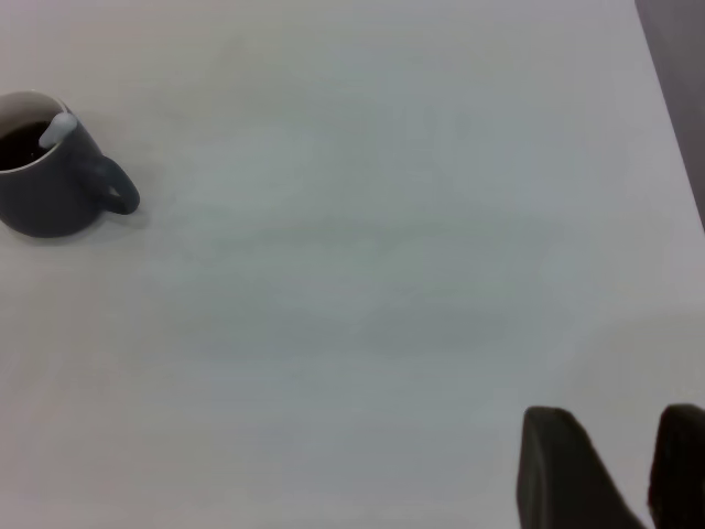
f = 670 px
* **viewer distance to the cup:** 52.3 centimeters
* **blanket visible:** no
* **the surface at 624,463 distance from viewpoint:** 46.9 centimeters
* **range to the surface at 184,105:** 62.1 centimeters
